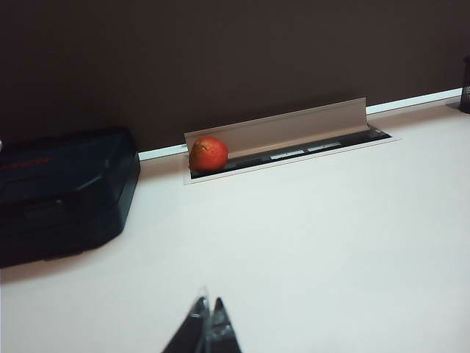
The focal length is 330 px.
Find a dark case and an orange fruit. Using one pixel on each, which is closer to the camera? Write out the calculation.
Dark case: pixel (62, 191), depth ≈ 39.6 cm
Orange fruit: pixel (209, 154), depth ≈ 58.0 cm
Compare the depths: 39.6 < 58.0
Answer: dark case
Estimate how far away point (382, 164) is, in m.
0.525
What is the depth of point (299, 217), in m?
0.430
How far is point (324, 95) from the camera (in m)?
0.681
